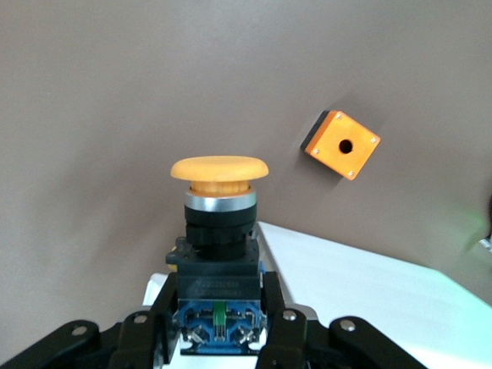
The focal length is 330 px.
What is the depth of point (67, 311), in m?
0.555
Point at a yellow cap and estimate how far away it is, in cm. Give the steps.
Pixel: (212, 174)
Edge pixels: (172, 175), (265, 175)
Size in the image = 265 - 172 = 93 px
Real size ~ 3.7 cm
Depth = focal length * real size / size in the image = 330 * 3.7 / 93 = 13.1 cm
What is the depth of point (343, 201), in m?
0.555
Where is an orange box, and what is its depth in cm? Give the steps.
Pixel: (339, 142)
Edge pixels: (326, 165), (355, 121)
Size in the image = sqrt((355 - 326)**2 + (165 - 121)**2) = 53 px
Real size ~ 7.4 cm
Depth = focal length * real size / size in the image = 330 * 7.4 / 53 = 46.1 cm
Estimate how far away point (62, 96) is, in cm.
48.0
